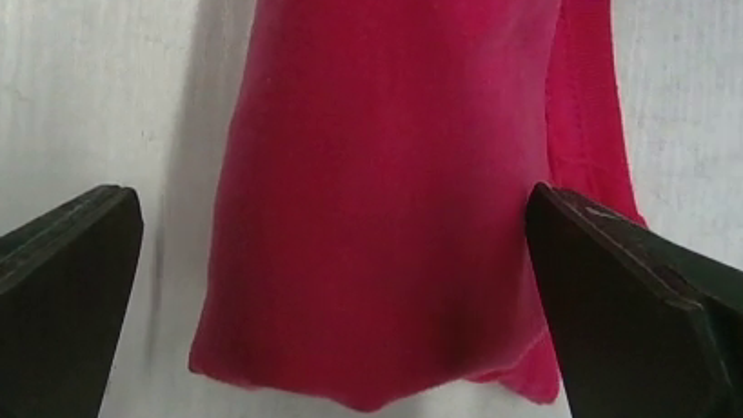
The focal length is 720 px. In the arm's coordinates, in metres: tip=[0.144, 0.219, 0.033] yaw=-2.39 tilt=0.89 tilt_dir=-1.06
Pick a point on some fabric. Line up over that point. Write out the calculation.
Fabric: pixel (424, 80)
Where the gripper would land: (320, 194)
Gap right in the picture ≈ 0.014 m
Gap up in the picture ≈ 0.024 m
Picture right, in the arm's axes = (cos(yaw), sin(yaw)) = (cos(-2.39), sin(-2.39)) = (-0.731, -0.683)
Picture up, in the arm's axes = (-sin(yaw), cos(yaw)) = (0.683, -0.731)
Move = gap right × picture right + gap up × picture up = 0.014 × (-0.731, -0.683) + 0.024 × (0.683, -0.731) = (0.006, -0.027) m
Goal = tip + move = (0.144, 0.219) + (0.006, -0.027) = (0.150, 0.192) m
Length of the move = √(0.006² + (-0.027)²) = 0.028 m
Lined up already (within 0.02 m)? 0.028 ≥ 0.02, so no
